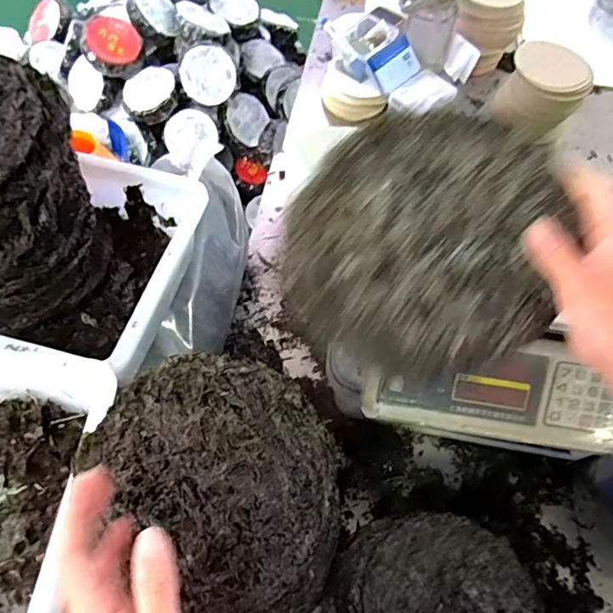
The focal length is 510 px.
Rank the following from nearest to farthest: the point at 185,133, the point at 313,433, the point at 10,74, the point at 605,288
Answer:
the point at 605,288 < the point at 313,433 < the point at 10,74 < the point at 185,133

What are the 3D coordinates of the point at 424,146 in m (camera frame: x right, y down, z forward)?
(0.082, -0.109, 0.360)

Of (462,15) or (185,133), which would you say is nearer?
(462,15)

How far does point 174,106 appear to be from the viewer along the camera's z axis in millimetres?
1496

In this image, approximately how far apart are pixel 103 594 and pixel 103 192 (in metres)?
0.538

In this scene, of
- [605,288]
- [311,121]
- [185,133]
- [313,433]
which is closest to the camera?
[605,288]

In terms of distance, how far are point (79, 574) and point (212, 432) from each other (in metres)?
0.153

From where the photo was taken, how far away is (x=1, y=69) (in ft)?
1.695

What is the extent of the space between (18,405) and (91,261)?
7.44 inches

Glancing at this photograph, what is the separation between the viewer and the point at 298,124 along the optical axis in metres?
1.133

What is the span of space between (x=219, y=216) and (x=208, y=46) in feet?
2.851

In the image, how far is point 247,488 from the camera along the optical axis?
0.385 metres

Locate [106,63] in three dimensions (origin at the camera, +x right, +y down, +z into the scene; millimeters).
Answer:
(-541, -655, 1444)

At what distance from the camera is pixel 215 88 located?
58.60 inches

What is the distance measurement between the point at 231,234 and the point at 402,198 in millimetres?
470

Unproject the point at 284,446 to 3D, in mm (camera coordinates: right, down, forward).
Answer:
(-18, 113, 404)

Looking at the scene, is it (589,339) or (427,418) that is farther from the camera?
(427,418)

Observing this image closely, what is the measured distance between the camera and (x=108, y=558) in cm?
32.3

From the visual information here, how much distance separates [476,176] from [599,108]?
1.012 meters

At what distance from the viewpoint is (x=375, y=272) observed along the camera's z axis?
39.3 centimetres

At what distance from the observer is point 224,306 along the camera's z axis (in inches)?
30.76

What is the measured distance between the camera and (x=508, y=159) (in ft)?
1.154

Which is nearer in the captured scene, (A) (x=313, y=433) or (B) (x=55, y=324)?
(A) (x=313, y=433)
